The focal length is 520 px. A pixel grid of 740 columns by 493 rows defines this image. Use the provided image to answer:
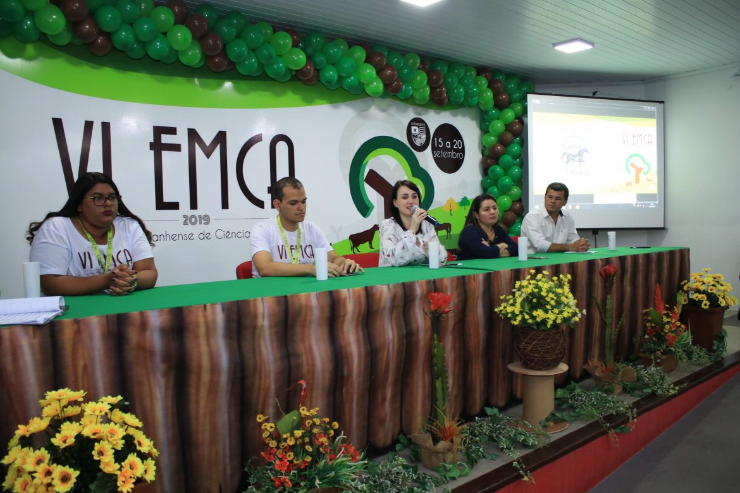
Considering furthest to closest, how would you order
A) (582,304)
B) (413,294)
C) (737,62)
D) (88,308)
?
(737,62) > (582,304) > (413,294) > (88,308)

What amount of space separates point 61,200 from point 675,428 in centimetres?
393

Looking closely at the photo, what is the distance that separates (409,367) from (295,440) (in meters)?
0.65

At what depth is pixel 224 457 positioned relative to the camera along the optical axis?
161cm

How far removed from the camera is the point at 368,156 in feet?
16.4

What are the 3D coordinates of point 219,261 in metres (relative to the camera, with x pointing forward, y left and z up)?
(4.13, 1.19, -0.12)

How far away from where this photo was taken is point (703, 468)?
2316 mm

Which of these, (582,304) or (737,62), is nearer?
(582,304)

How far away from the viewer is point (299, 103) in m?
4.49

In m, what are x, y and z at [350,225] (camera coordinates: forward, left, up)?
(4.90, 0.19, 0.20)

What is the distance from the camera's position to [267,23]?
4188 mm

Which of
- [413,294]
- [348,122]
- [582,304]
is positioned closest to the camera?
[413,294]

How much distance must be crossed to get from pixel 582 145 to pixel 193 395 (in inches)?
217

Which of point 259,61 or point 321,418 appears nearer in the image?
point 321,418

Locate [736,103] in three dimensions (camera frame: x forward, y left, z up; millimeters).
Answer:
(5754, -4032, 1569)

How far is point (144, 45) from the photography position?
344cm

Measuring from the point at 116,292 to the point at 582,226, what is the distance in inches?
211

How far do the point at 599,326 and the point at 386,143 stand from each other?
2796 millimetres

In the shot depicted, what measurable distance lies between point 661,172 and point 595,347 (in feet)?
14.1

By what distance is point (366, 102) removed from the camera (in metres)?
4.93

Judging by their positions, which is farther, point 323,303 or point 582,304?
point 582,304

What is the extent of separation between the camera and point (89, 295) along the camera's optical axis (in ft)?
6.36

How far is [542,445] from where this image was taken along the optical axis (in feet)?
6.98
